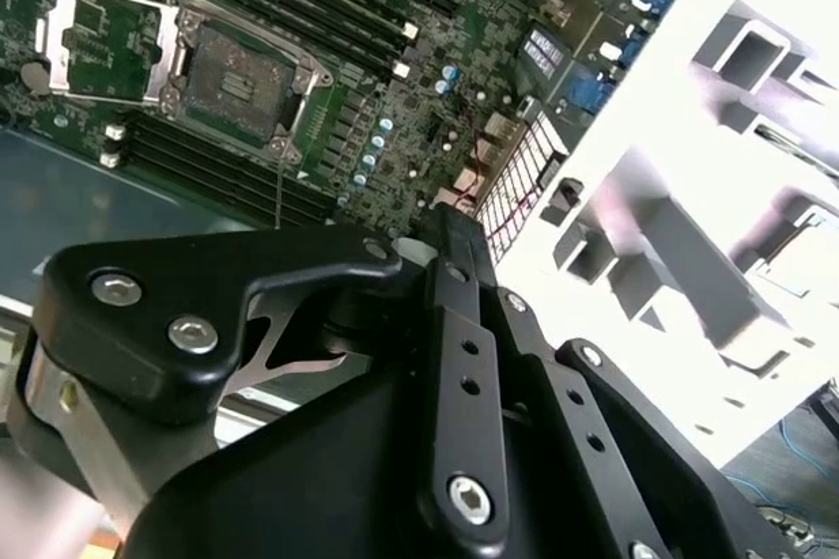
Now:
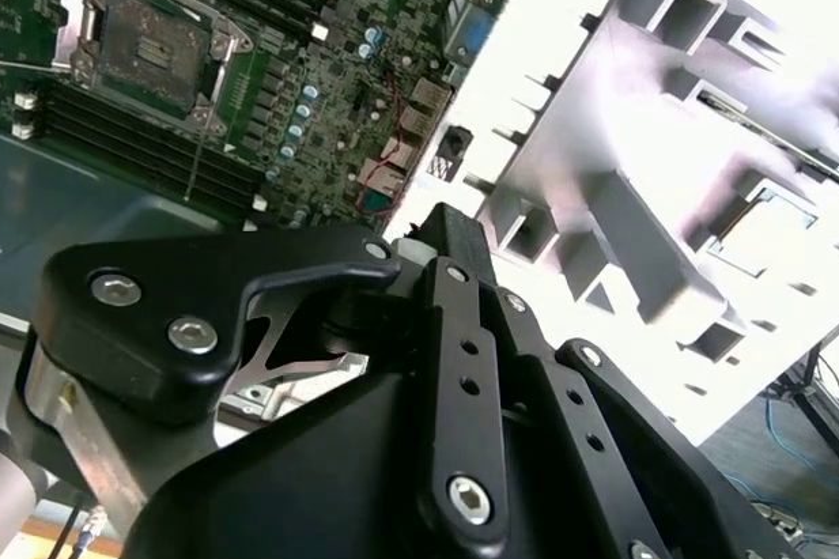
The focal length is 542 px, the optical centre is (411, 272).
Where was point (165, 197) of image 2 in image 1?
[239, 221]
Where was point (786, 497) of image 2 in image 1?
[799, 502]
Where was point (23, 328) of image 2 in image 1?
hidden
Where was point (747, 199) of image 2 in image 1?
[795, 224]
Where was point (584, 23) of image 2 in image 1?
hidden
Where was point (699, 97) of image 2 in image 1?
[756, 130]
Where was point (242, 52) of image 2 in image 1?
[322, 86]
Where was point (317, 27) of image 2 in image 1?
[399, 65]
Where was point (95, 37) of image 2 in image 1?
[184, 72]
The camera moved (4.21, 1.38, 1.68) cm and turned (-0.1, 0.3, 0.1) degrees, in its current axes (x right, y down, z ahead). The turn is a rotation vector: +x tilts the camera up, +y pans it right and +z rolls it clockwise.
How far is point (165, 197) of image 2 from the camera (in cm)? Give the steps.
Same point in image 1: (239, 221)
Lens distortion: small
Corrected for the turn = (239, 221) rotated by (0.1, -0.3, -0.1) degrees = (236, 220)
Parallax in x = 236 - 165 = 71 px
Pixels from centre = 236 - 411 = -175 px
Depth = (focal length · move right - pixels from centre · move ahead) / parallax = (542 · 4.21 - (-175) · 1.68) / 71 = (2281.82 - (-294)) / 71 = 2575.82 / 71 = 36.3 cm
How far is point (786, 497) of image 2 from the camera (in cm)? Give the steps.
Same point in image 1: (799, 502)
Lens distortion: small
Corrected for the turn = (799, 502) rotated by (0.1, -0.3, -0.1) degrees = (795, 499)
Parallax in x = 795 - 786 = 9 px, too small to triangulate
Depth by eye ≈ 179.2 cm
